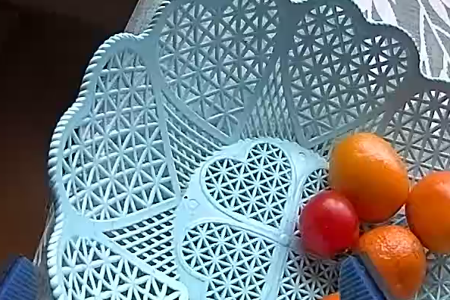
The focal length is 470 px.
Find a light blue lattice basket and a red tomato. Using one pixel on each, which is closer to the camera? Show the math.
Light blue lattice basket: pixel (195, 138), depth ≈ 22.0 cm
Red tomato: pixel (326, 220), depth ≈ 19.5 cm
Compare the depths: 19.5 < 22.0
Answer: red tomato
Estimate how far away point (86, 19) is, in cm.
104.9
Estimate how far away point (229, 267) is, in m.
0.200
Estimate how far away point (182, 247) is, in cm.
20.0
